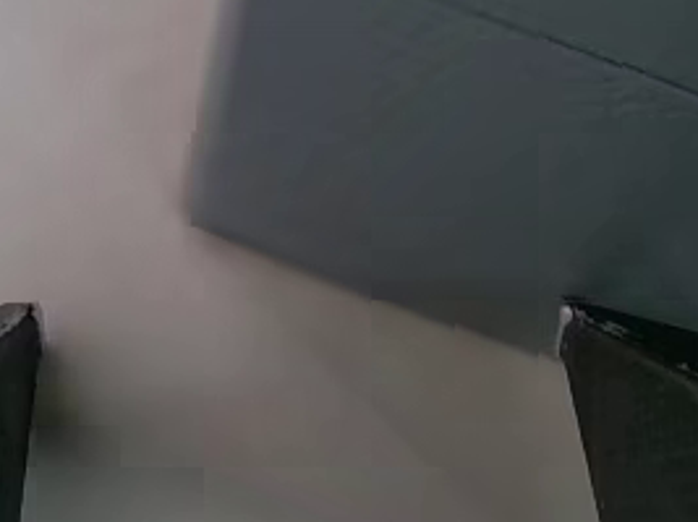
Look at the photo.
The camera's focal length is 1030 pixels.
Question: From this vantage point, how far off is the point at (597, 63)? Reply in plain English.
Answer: In this image, the depth of the point at (597, 63) is roughly 7.5cm.

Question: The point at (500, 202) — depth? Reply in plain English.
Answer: The z-distance from the camera to the point at (500, 202) is 9.1cm.

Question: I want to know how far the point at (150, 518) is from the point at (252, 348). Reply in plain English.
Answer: Straight-line distance, the point at (150, 518) to the point at (252, 348): 2.0cm.

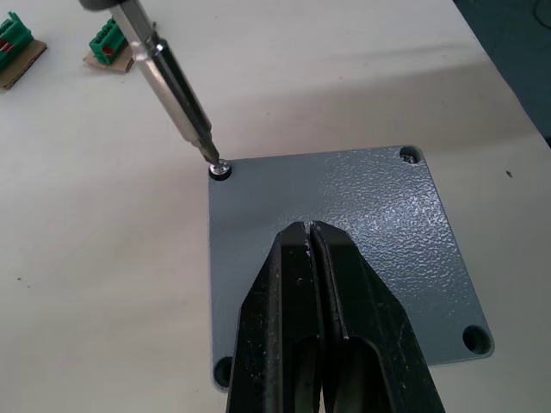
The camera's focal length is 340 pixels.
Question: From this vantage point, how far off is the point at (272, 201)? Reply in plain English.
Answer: In this image, the depth of the point at (272, 201) is roughly 10.5cm.

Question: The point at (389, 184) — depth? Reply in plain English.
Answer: The z-distance from the camera to the point at (389, 184) is 11.0cm.

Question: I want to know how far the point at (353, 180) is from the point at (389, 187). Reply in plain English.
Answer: Straight-line distance, the point at (353, 180) to the point at (389, 187): 1.2cm.

